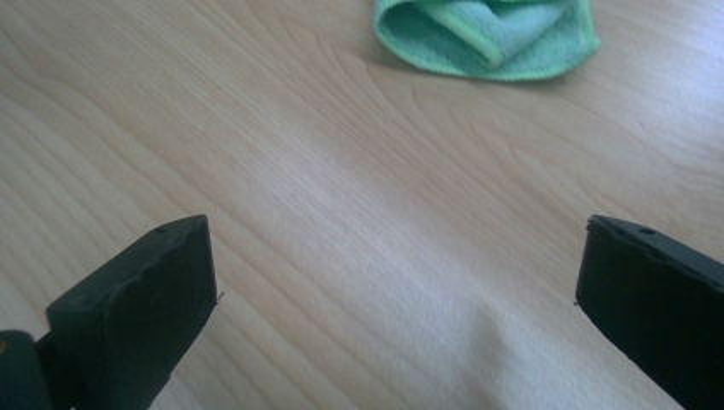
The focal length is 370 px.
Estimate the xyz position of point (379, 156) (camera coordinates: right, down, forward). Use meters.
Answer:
(0.008, -0.022, 0.167)

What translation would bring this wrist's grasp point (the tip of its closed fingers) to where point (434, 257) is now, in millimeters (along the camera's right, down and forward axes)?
(20, 14, 32)

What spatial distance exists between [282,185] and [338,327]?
2.55 inches

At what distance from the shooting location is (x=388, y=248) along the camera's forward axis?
0.147 m

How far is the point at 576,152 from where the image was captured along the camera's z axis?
0.164m

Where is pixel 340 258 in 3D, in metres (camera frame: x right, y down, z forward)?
(-0.008, 0.021, 0.146)

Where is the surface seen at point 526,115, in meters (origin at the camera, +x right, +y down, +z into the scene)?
(0.078, -0.042, 0.174)

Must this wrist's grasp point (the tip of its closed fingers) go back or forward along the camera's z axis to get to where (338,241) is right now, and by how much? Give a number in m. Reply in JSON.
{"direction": "forward", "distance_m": 0.037}

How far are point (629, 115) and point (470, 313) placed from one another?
12.4 cm

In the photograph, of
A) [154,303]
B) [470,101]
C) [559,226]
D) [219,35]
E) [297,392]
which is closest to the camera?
[154,303]

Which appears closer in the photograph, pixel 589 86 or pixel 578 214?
pixel 578 214

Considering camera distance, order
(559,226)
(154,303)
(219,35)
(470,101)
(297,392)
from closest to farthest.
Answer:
1. (154,303)
2. (297,392)
3. (559,226)
4. (470,101)
5. (219,35)

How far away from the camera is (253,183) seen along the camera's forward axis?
16.3cm

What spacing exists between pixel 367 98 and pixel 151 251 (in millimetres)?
137

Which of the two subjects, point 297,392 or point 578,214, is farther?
point 578,214

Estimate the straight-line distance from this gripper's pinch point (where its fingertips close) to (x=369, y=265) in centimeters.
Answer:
3.7

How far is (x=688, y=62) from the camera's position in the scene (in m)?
0.187

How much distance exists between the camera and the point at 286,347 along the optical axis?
13.2 centimetres

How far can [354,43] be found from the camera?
0.200 m

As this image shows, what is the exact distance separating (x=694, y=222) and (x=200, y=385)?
19.8 centimetres

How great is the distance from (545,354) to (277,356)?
0.093m

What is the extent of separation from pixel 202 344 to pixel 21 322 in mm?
72

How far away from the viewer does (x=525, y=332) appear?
0.131 meters

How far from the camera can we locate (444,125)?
0.173 m

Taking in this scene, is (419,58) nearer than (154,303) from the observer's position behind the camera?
No

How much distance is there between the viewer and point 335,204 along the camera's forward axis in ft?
0.514

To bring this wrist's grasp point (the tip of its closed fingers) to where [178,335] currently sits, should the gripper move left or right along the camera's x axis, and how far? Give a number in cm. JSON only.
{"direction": "left", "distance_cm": 4.4}
